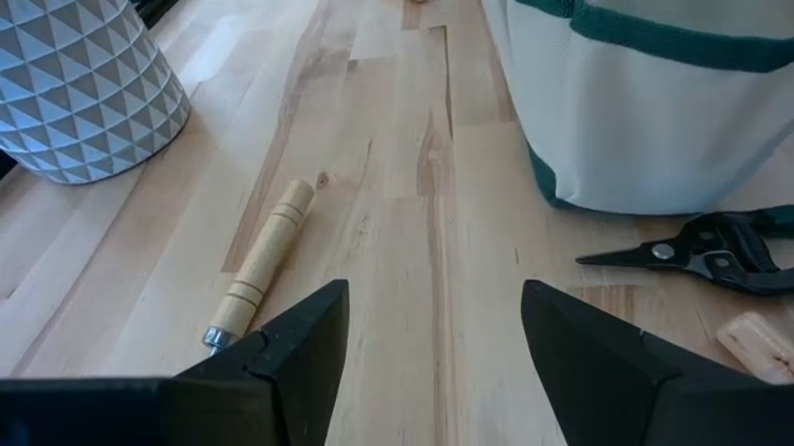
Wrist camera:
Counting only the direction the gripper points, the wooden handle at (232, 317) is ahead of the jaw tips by 2.5 in.
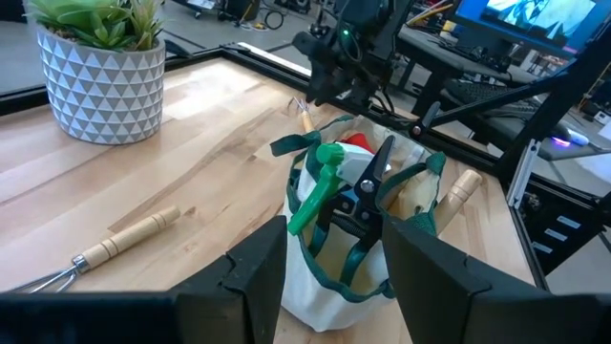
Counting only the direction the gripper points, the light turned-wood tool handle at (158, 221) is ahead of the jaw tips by 7.0 in.
